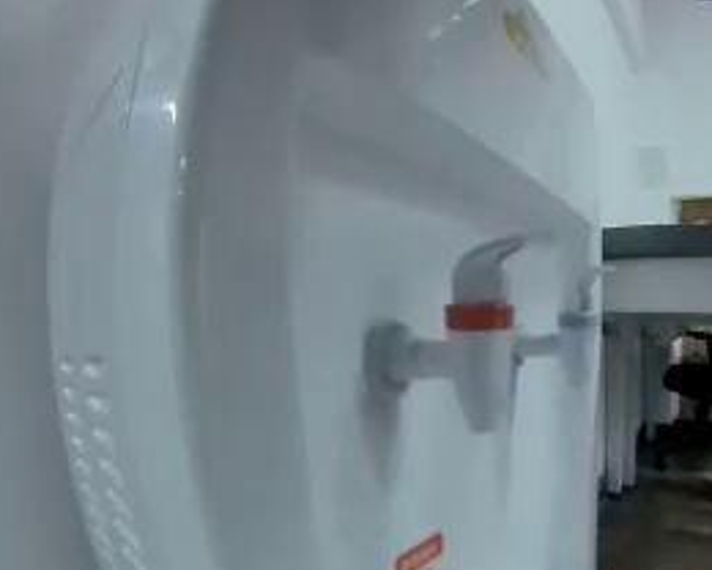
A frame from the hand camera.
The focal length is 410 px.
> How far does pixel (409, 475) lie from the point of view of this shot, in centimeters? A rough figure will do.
Roughly 16 centimeters.
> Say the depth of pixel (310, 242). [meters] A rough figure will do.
Its depth is about 0.15 meters.
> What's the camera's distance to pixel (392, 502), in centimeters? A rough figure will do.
The depth is 15 centimeters.
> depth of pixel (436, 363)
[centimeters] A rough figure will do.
Somewhere near 14 centimeters.
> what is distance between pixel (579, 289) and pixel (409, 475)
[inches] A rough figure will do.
approx 5 inches
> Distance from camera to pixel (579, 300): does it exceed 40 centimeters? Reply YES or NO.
NO
